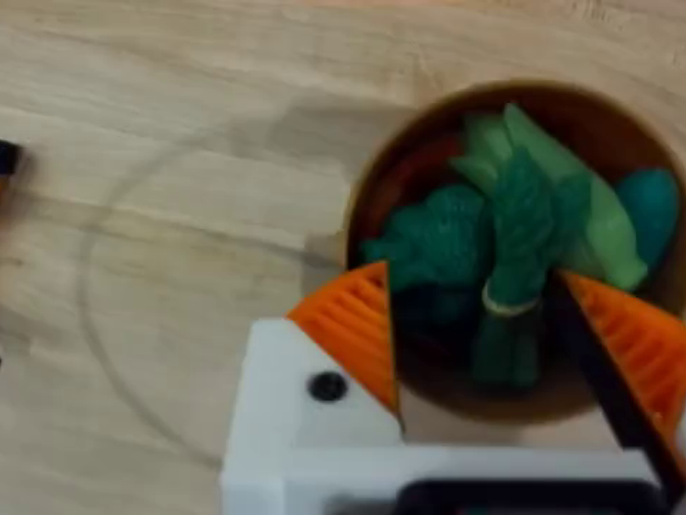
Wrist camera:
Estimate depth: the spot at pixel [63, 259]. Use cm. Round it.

Around 31 cm.

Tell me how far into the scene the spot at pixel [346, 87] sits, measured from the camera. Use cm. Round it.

It's roughly 30 cm from the lens.

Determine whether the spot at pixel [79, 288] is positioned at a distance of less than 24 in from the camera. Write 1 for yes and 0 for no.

1

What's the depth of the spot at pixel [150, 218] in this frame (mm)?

That's 305 mm.

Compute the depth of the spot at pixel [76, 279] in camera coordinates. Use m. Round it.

About 0.31 m.

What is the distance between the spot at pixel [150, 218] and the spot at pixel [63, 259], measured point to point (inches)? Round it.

Roughly 2 in.

